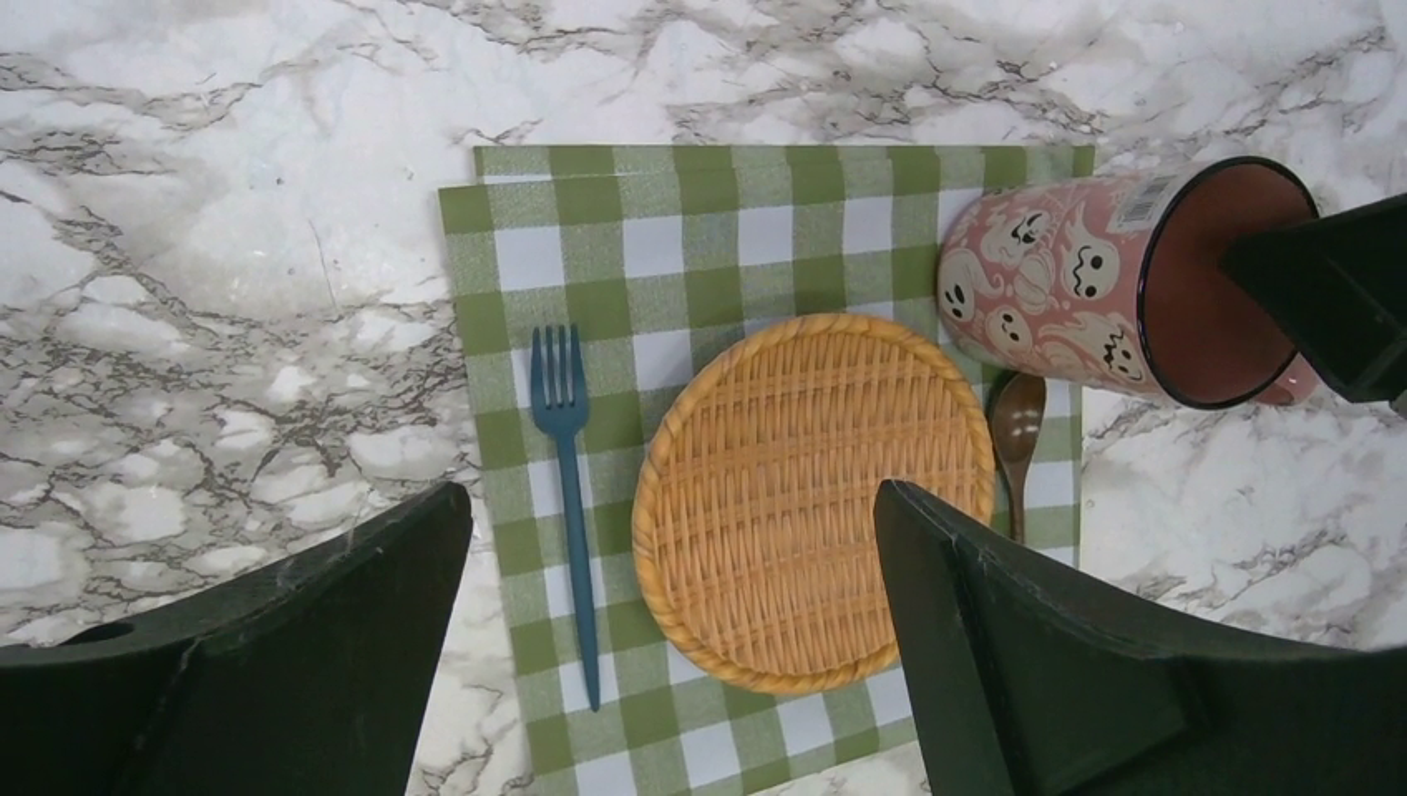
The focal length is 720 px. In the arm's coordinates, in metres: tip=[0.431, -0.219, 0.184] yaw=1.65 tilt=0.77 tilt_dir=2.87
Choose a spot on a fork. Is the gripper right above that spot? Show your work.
Fork: pixel (559, 372)
Spot straight below the gripper: (568, 397)
Error right in the image ≈ -0.003 m
Error up in the image ≈ 0.010 m
Image right, in the arm's axes = (cos(yaw), sin(yaw)) = (cos(1.65), sin(1.65)) = (-0.079, 0.997)
Image up, in the arm's axes = (-sin(yaw), cos(yaw)) = (-0.997, -0.079)
Move = error right · image right + error up · image up = -0.003 · (-0.079, 0.997) + 0.010 · (-0.997, -0.079) = (-0.010, -0.004) m
Target = tip + move = (0.431, -0.219) + (-0.010, -0.004) = (0.421, -0.223) m
Length of the move = √((-0.010)² + (-0.004)²) = 0.011 m
Lined up (within 0.02 m)? 0.011 < 0.02, so yes
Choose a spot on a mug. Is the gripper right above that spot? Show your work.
Mug: pixel (1092, 299)
Spot straight below the gripper: (568, 397)
Error right in the image ≈ 0.171 m
Error up in the image ≈ 0.040 m
Image right, in the arm's axes = (cos(yaw), sin(yaw)) = (cos(1.65), sin(1.65)) = (-0.079, 0.997)
Image up, in the arm's axes = (-sin(yaw), cos(yaw)) = (-0.997, -0.079)
Move = error right · image right + error up · image up = 0.171 · (-0.079, 0.997) + 0.040 · (-0.997, -0.079) = (-0.053, 0.167) m
Target = tip + move = (0.431, -0.219) + (-0.053, 0.167) = (0.378, -0.052) m
Length of the move = √((-0.053)² + 0.167²) = 0.175 m
Lined up (within 0.02 m)? 0.175 ≥ 0.02, so no
